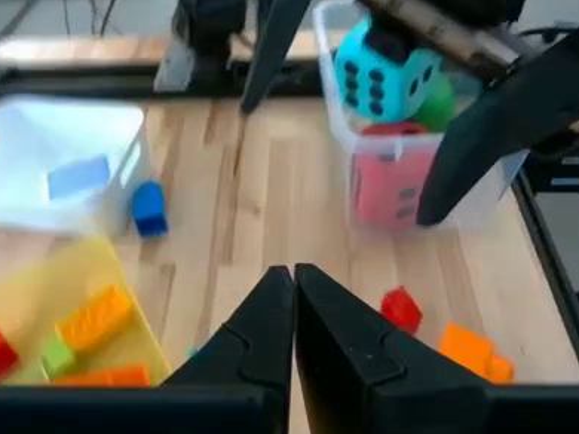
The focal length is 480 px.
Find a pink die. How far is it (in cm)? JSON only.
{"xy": [386, 183], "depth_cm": 44.8}
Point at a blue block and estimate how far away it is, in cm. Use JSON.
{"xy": [147, 207], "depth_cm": 51.8}
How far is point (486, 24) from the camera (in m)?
0.191
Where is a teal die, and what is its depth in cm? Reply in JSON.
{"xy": [382, 73], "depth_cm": 45.8}
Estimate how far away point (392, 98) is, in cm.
46.7
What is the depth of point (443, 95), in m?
0.519
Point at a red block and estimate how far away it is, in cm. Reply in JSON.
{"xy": [401, 309], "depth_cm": 41.5}
